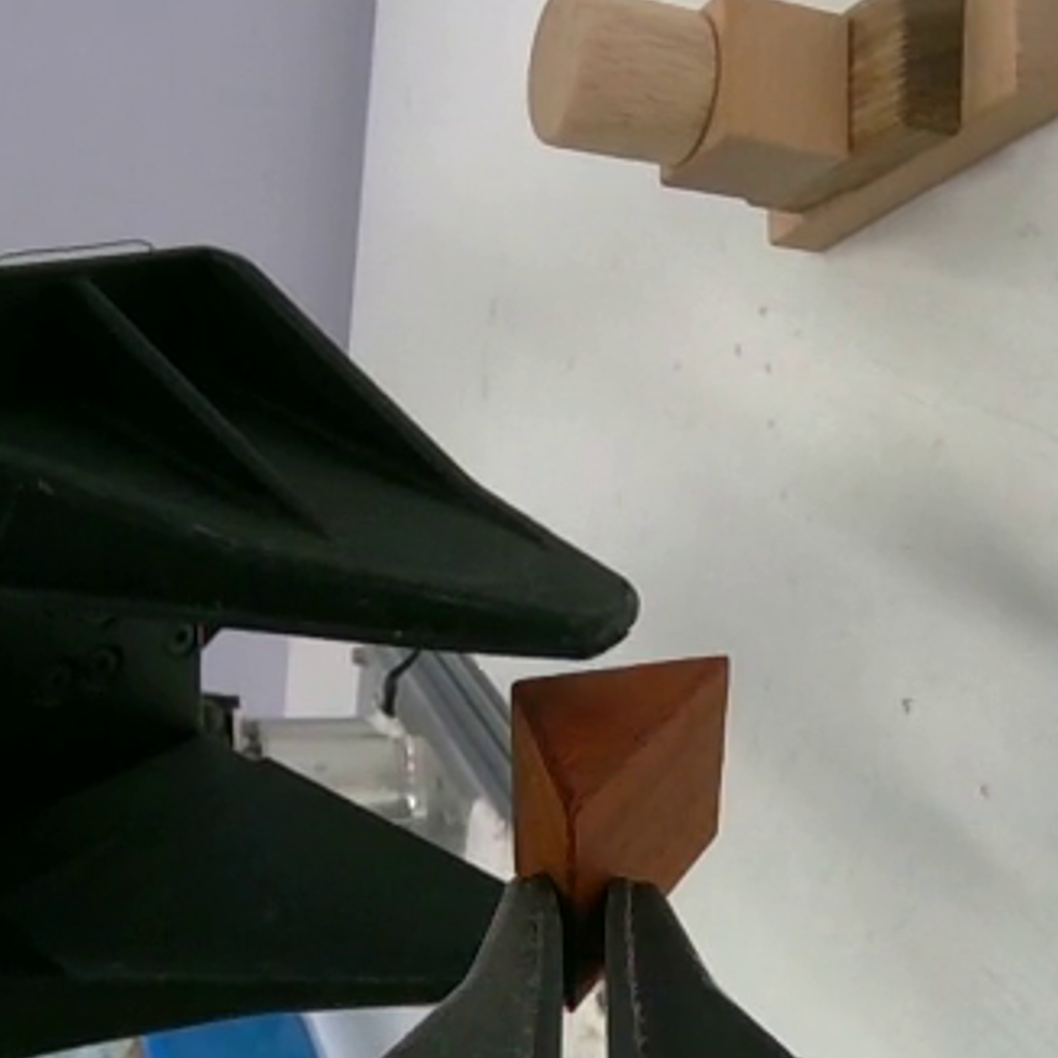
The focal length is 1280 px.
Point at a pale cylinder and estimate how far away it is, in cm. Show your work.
Pixel: (622, 63)
Edge pixels: (530, 57), (714, 94)
Apparent span = sqrt((714 - 530)^2 + (94 - 57)^2) = 188 px
Actual span ≈ 3.7 cm
Depth = focal length * actual span / apparent span = 1280 * 3.7 / 188 = 25.2 cm
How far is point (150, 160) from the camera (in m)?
0.712
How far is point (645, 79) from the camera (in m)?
0.244
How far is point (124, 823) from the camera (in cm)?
16.8
